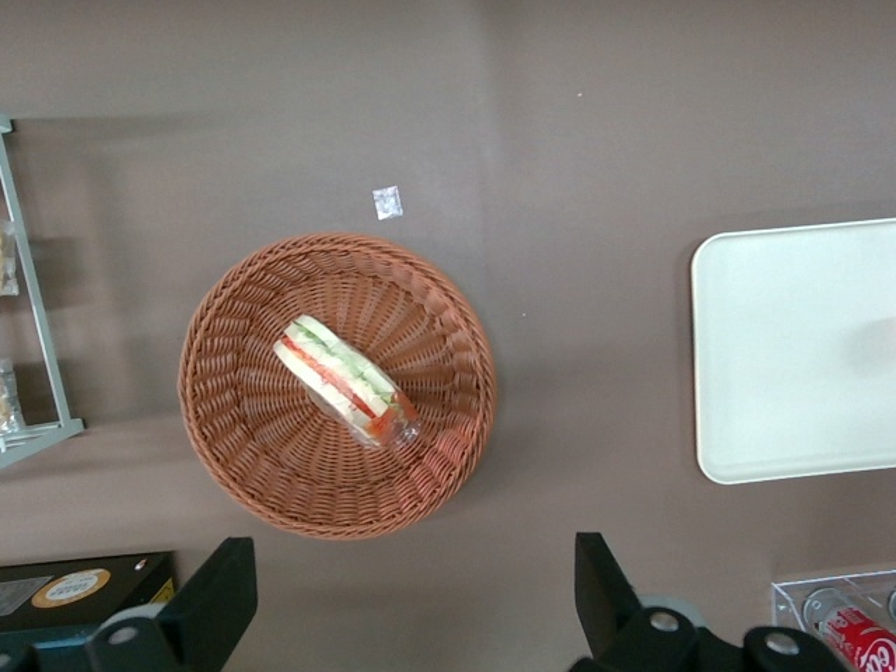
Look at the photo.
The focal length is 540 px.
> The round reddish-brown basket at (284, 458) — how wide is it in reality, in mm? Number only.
294
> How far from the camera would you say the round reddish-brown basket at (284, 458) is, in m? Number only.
0.558
